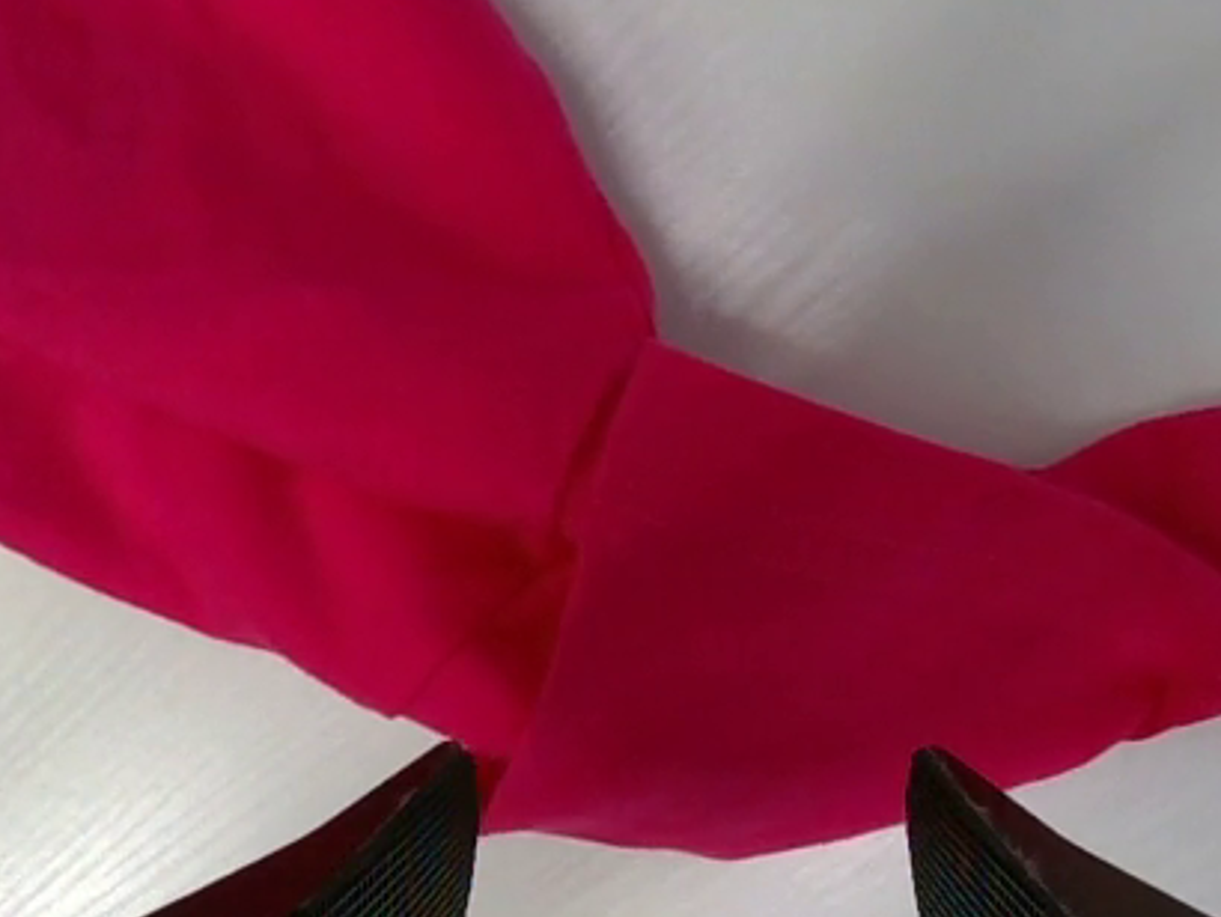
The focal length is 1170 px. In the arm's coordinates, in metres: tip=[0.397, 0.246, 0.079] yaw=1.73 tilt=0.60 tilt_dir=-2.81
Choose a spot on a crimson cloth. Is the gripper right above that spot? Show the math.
Crimson cloth: at (189, 251)
Going straight down, the gripper lands at: (704, 710)
Offset right in the picture ≈ -0.073 m
Offset up in the picture ≈ 0.062 m
Picture right, in the arm's axes = (cos(yaw), sin(yaw)) = (cos(1.73), sin(1.73)) = (-0.159, 0.987)
Picture up, in the arm's axes = (-sin(yaw), cos(yaw)) = (-0.987, -0.159)
Move = offset right * picture right + offset up * picture up = -0.073 * (-0.159, 0.987) + 0.062 * (-0.987, -0.159) = (-0.050, -0.082) m
Target = tip + move = (0.397, 0.246) + (-0.050, -0.082) = (0.347, 0.164) m
Distance to move = sqrt((-0.050)^2 + (-0.082)^2) = 0.096 m
Lined up (within 0.02 m)? 0.096 >= 0.02, so no
